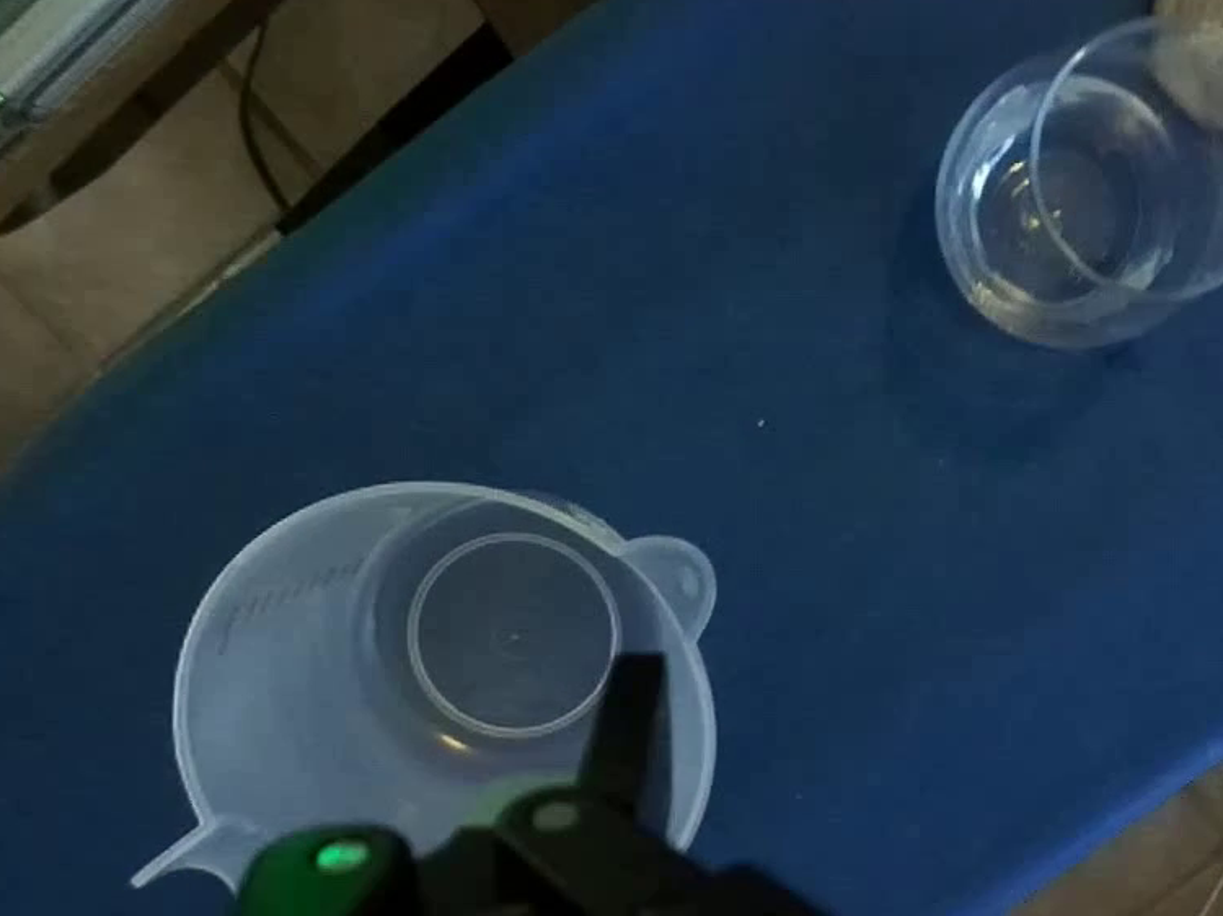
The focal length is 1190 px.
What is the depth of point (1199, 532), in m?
0.429
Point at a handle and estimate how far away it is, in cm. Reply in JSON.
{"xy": [672, 564], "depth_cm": 41.0}
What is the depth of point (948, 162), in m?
0.386
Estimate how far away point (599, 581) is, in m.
0.413
